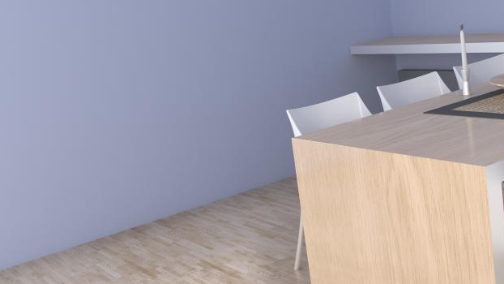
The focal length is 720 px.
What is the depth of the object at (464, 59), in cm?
343.5
